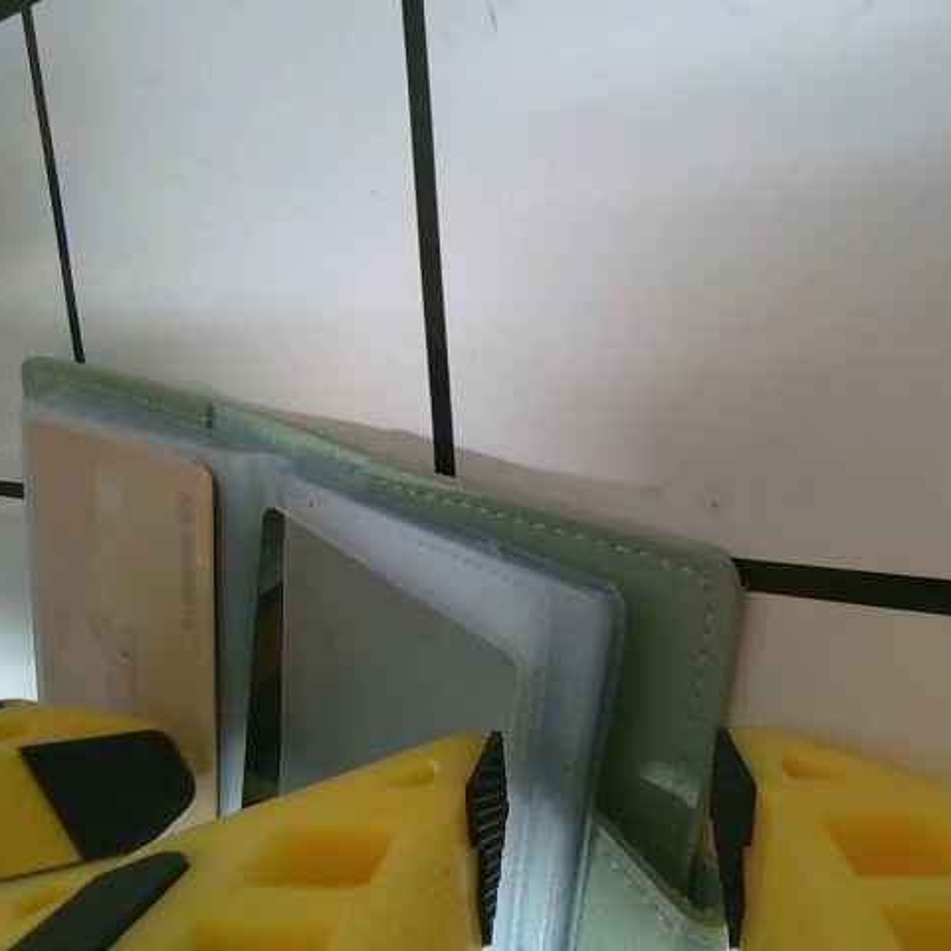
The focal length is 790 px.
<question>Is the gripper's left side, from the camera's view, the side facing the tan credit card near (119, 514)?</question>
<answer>Yes</answer>
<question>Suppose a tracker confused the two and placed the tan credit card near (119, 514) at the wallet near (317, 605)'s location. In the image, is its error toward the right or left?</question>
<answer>Right</answer>
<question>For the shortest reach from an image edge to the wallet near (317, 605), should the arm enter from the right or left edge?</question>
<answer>Left</answer>
